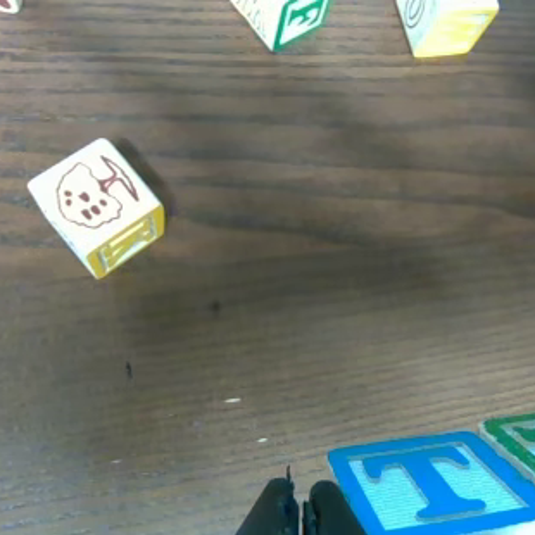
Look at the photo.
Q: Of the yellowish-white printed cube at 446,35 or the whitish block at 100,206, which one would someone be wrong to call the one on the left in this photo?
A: the yellowish-white printed cube
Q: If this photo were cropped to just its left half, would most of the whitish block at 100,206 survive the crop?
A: yes
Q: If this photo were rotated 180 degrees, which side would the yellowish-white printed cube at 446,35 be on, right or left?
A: left
